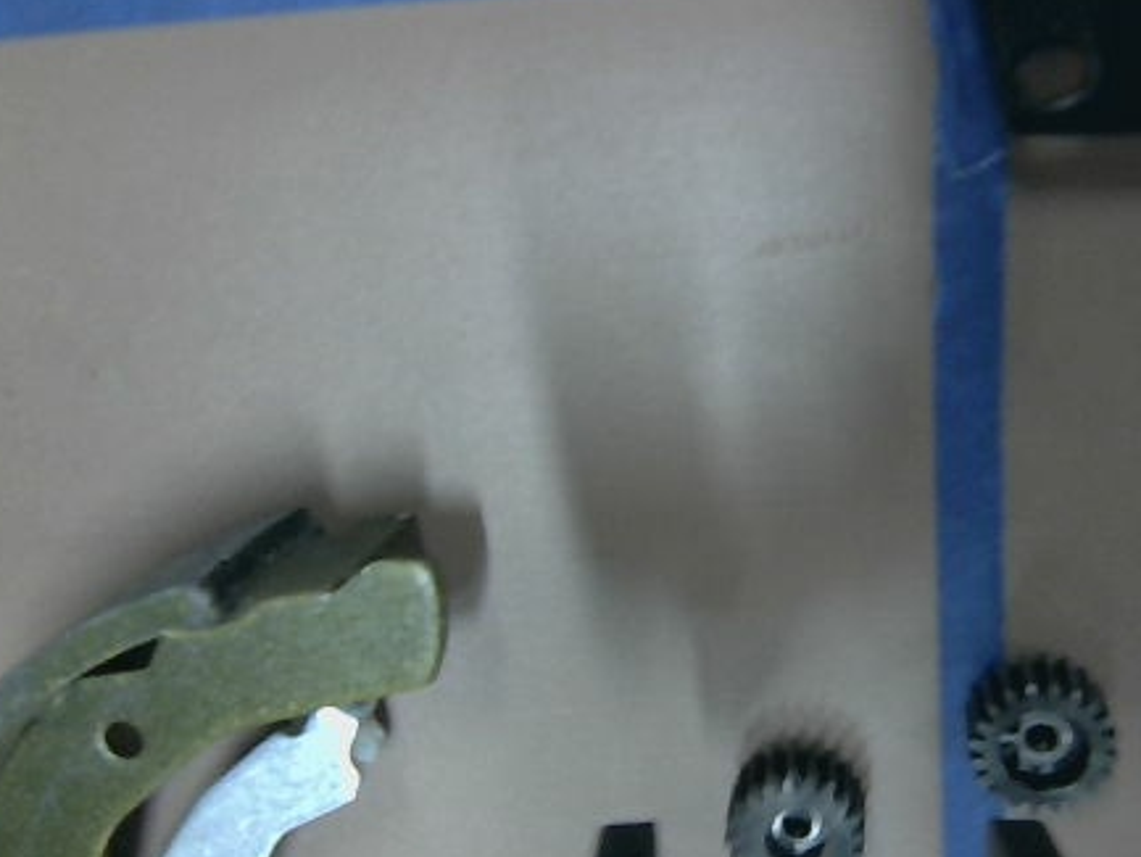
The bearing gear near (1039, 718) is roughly 0.8 inches across.
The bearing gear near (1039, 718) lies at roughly 7.1 inches from the camera.
